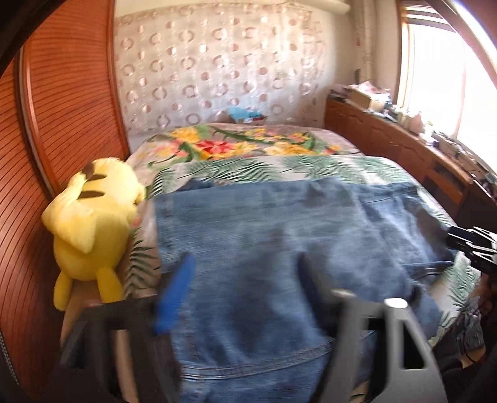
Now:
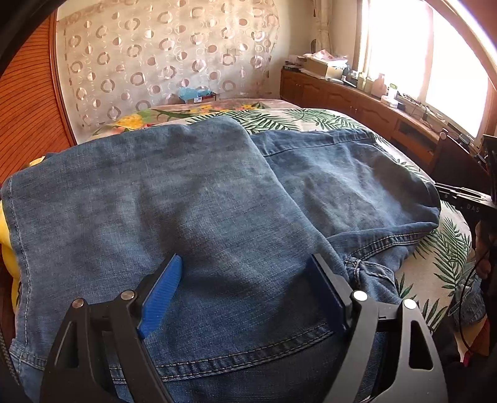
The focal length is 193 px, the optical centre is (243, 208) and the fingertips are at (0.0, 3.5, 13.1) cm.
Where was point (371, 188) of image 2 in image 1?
[415, 235]
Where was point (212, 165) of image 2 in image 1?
[339, 216]
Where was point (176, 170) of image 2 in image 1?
[317, 216]
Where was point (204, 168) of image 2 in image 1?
[334, 217]
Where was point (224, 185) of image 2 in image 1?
[349, 231]
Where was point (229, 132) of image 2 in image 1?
[341, 190]
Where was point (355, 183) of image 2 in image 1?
[406, 231]
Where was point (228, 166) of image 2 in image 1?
[347, 218]
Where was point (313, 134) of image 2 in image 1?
[380, 189]
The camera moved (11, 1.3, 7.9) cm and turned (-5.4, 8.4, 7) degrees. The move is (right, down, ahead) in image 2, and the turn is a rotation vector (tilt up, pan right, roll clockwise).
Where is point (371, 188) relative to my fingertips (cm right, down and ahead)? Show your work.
Same point in image 1: (415, 235)
Lens distortion: too large to triangulate
Depth ~ 19.9 cm
Right of the camera ~ 15.7 cm
Down from the camera ~ -2.4 cm
Offset = (right, down, depth) - fingertips = (15.7, -2.4, 19.9) - (0.0, 3.5, 13.1) = (15.7, -5.9, 6.8) cm
Is that point where the fingertips would close? no
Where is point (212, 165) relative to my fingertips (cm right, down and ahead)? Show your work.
Same point in image 1: (339, 216)
Lens distortion: too large to triangulate
Depth ~ 15.5 cm
Right of the camera = (x - centre x) * depth / focal length = (212 - 243) * 15.5 / 193 = -2.5 cm
Down from the camera = (y - centre y) * depth / focal length = (165 - 208) * 15.5 / 193 = -3.5 cm
Offset = (right, down, depth) - fingertips = (-2.5, -3.5, 15.5) - (0.0, 3.5, 13.1) = (-2.5, -7.0, 2.4) cm
Is that point where the fingertips would close? no
